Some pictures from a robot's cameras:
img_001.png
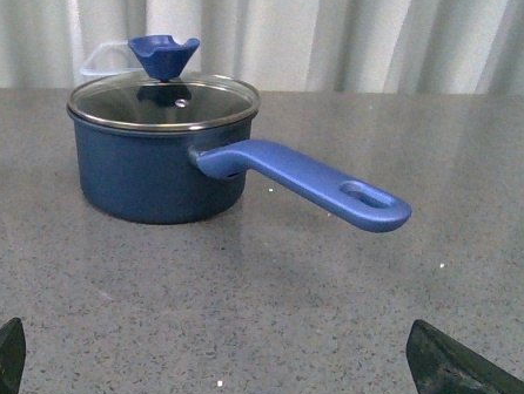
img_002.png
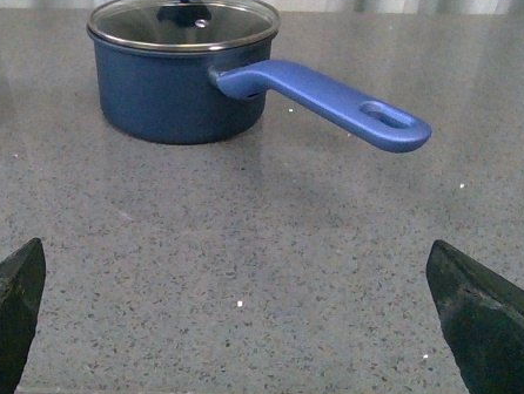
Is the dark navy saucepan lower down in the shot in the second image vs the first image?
no
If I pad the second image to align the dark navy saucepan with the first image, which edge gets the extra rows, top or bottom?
top
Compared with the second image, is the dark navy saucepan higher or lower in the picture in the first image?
lower
